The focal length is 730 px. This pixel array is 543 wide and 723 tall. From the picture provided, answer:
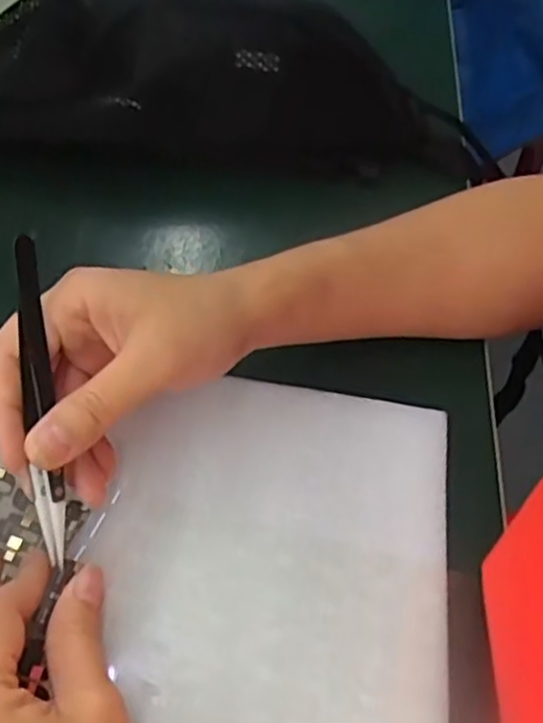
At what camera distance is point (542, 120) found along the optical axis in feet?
3.006

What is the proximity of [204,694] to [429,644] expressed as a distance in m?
0.093

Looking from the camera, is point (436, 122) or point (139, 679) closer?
point (139, 679)

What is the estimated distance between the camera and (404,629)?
1.021ft

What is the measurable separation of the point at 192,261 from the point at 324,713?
232mm

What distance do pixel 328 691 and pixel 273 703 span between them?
0.87 inches

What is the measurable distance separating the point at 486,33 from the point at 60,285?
71.2 cm

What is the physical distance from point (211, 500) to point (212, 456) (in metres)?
0.020

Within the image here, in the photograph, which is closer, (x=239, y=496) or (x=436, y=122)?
(x=239, y=496)

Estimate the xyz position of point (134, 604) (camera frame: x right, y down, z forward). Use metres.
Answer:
(-0.056, 0.099, 0.303)

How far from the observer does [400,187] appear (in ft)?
1.503

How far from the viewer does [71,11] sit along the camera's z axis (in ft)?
1.405

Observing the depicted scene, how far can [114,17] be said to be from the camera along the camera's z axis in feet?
1.376

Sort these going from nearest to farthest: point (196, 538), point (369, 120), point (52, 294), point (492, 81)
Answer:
point (52, 294)
point (196, 538)
point (369, 120)
point (492, 81)

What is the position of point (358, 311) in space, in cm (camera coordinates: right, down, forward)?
(4.1, -2.4, 34.6)

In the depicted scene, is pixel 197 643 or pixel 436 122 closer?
pixel 197 643

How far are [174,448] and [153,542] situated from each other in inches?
1.69

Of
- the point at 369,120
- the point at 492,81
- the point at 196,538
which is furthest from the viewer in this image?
the point at 492,81

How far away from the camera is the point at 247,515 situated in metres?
0.328

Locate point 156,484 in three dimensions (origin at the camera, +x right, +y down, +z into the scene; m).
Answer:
(-0.051, 0.054, 0.327)

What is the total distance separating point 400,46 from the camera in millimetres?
763

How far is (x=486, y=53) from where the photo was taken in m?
0.834

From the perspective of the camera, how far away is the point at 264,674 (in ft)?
0.968
